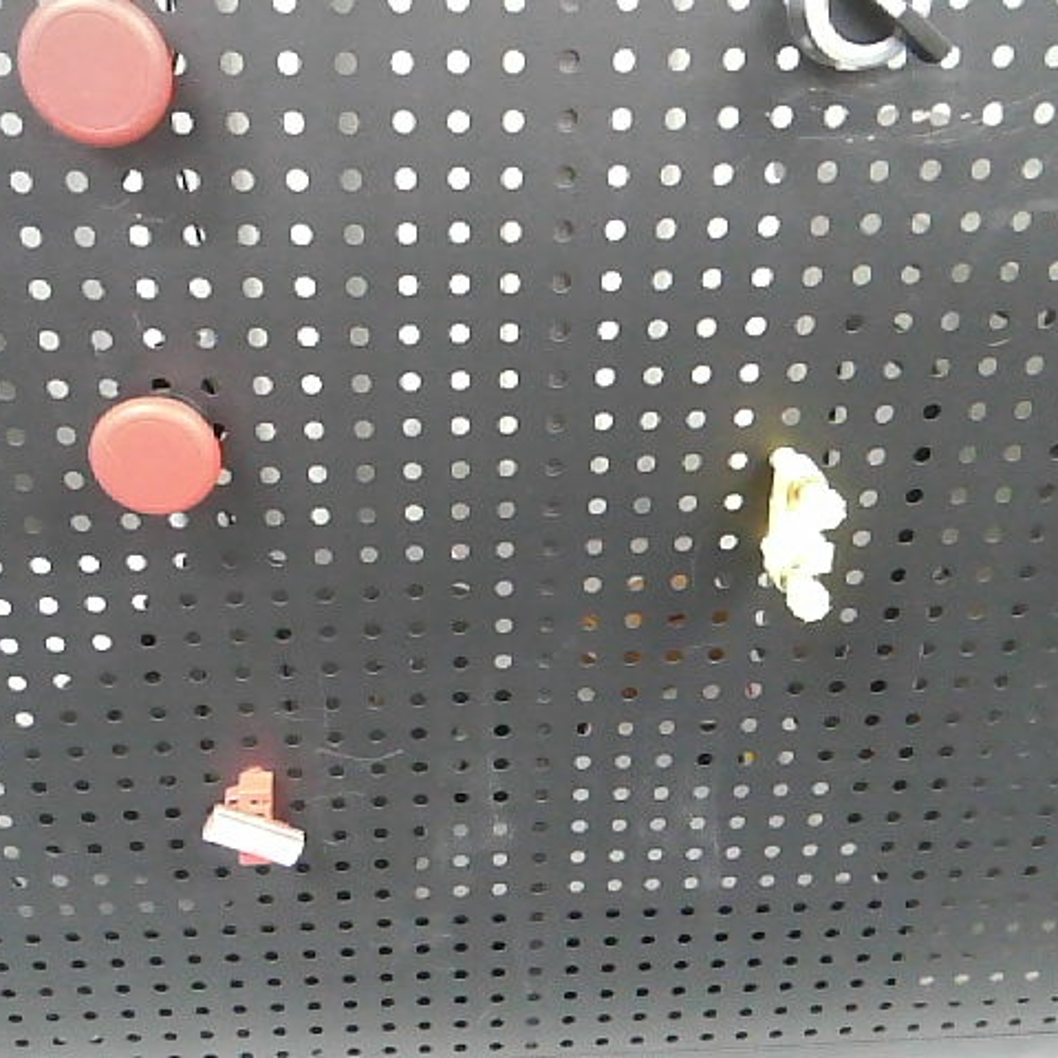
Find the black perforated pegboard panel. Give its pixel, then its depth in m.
(499, 327), 0.342 m
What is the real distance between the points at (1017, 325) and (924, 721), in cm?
15.6
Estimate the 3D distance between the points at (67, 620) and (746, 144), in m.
0.273
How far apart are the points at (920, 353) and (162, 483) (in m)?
0.248
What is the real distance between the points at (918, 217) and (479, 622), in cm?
19.6
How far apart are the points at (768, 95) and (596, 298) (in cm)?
7.6
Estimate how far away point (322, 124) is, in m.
0.313
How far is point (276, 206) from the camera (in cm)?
32.2
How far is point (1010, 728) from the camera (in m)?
0.427
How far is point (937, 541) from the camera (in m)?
0.391
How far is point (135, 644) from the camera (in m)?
0.384
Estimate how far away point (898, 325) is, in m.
0.351
